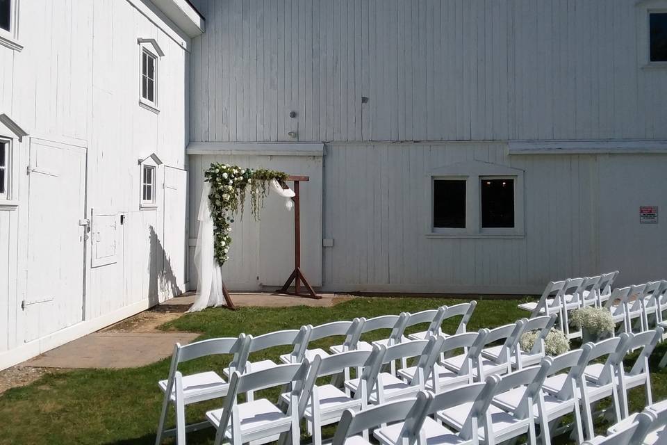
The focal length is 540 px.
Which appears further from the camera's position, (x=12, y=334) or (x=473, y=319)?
(x=473, y=319)

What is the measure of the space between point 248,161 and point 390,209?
3.16 metres

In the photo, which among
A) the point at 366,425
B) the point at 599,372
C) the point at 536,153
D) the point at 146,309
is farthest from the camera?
the point at 536,153

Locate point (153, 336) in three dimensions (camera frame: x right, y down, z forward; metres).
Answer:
(-2.46, 1.56, 7.33)

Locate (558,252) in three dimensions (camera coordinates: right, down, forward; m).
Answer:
(4.66, 0.61, 11.10)

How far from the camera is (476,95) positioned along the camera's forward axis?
36.6 feet

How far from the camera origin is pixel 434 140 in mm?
11211

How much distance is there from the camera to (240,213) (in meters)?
11.3

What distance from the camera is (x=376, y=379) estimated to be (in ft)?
11.8

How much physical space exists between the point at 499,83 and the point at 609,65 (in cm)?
226

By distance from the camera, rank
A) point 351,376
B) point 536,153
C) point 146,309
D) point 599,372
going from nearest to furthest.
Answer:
point 599,372
point 351,376
point 146,309
point 536,153

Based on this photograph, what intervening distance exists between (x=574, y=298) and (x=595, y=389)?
11.6 ft

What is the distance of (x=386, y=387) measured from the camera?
3871 millimetres

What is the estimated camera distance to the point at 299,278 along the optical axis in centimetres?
1070

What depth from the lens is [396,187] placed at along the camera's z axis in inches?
444

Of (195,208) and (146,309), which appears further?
(195,208)

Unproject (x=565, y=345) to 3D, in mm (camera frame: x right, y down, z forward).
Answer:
(2050, 1088, 4723)

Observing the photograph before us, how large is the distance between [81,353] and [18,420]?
2137 millimetres

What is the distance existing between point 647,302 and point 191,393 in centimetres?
568

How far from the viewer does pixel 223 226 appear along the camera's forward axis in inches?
371

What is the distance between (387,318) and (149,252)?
609cm

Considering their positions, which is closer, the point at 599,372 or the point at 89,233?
the point at 599,372

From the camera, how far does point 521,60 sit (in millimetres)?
11102
